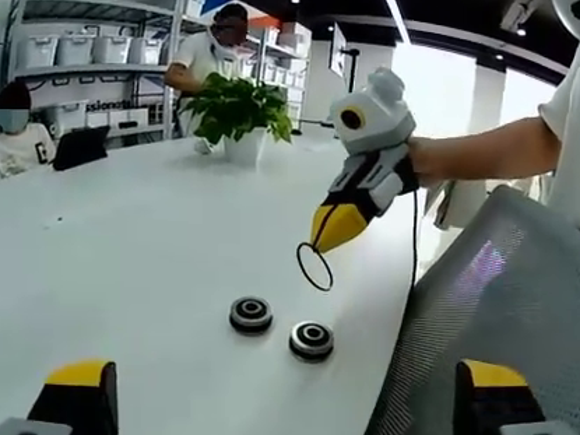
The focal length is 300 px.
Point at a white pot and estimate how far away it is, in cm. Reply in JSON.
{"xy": [243, 153], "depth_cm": 94.5}
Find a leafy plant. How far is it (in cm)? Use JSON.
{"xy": [232, 108], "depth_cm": 85.9}
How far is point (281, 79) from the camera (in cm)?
407.3
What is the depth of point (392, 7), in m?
3.068
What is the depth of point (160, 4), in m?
2.105
